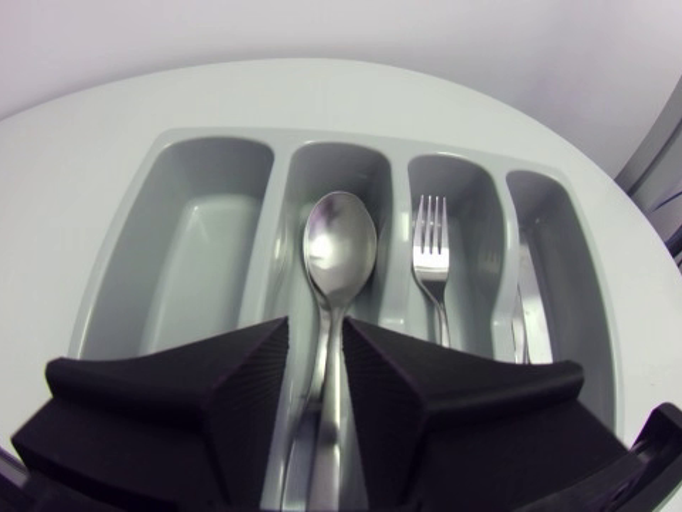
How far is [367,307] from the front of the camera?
169 millimetres

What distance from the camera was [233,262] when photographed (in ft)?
0.648

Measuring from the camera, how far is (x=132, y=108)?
0.932 ft

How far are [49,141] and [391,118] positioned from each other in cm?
40.9

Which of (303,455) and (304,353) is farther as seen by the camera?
(304,353)

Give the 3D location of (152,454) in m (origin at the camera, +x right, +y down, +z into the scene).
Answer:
(-0.027, 0.030, 0.035)

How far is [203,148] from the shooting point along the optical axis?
0.180 m

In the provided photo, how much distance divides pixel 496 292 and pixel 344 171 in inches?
4.45

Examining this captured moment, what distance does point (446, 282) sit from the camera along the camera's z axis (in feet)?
0.646

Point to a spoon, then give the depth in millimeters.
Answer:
(338, 256), 170 millimeters

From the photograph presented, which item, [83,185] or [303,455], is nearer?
[303,455]

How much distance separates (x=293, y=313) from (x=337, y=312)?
2.4 cm

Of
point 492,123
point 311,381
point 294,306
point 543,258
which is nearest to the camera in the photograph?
point 311,381

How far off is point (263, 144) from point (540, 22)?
0.451m

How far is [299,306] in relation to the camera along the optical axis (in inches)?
6.75

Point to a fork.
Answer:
(429, 238)

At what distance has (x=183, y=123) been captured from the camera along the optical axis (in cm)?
27.0

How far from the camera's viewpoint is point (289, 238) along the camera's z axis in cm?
17.0

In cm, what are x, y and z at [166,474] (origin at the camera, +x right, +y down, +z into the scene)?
(-2.3, 3.1, 3.3)
